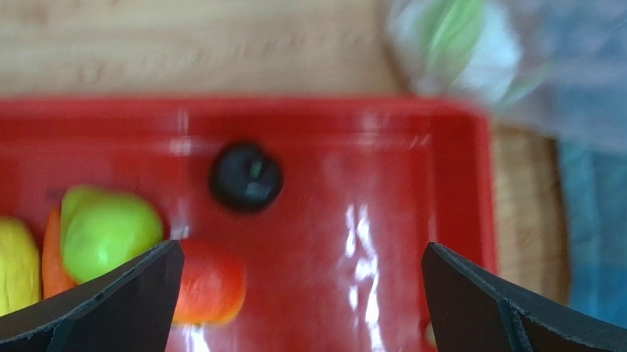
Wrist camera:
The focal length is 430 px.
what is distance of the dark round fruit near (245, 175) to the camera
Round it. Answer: 34 cm, roughly.
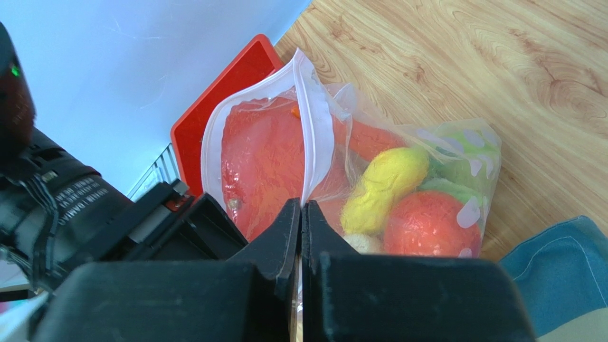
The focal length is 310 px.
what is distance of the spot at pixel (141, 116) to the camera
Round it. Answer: 69 cm, roughly.
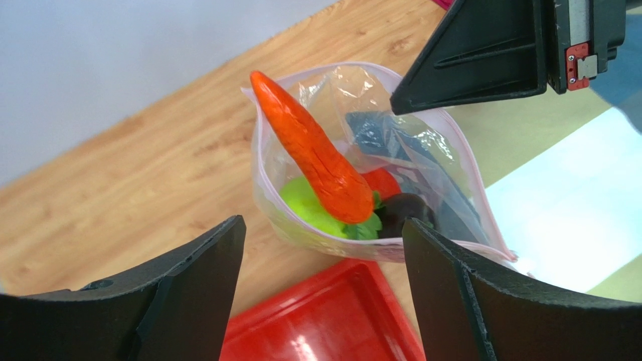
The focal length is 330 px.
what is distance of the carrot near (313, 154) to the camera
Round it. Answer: 19 cm, roughly.
